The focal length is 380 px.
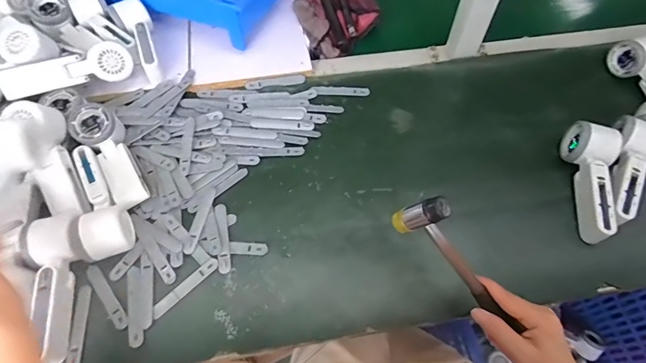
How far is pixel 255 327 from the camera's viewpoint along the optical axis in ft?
1.444

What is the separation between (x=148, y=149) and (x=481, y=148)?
1.631 feet

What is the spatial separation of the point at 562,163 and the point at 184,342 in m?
0.563

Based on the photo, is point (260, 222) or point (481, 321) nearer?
point (481, 321)

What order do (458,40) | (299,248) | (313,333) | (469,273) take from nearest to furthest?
(469,273) → (313,333) → (299,248) → (458,40)

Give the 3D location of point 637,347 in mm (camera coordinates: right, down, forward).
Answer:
(771, 407, 937)

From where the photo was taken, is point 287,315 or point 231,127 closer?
point 287,315

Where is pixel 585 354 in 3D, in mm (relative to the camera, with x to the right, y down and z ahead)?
(704, 465, 1023)

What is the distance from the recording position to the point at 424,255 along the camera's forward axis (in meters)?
0.468

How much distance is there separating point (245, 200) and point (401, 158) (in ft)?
0.757

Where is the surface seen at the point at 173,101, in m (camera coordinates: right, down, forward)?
(-0.230, -0.123, 0.586)

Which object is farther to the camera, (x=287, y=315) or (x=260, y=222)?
(x=260, y=222)

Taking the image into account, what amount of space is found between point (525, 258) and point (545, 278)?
0.032 meters

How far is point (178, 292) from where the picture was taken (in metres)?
0.459

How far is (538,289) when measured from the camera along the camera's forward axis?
48.8cm

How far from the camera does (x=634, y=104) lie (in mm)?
634

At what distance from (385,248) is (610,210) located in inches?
11.30

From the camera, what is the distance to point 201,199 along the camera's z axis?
51.6cm

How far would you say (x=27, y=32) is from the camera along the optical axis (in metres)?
0.530

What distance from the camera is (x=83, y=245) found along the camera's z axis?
1.460ft

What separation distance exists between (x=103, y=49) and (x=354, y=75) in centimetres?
38.2

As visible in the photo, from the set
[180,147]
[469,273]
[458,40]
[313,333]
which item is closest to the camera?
[469,273]

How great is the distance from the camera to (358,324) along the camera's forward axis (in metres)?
0.446
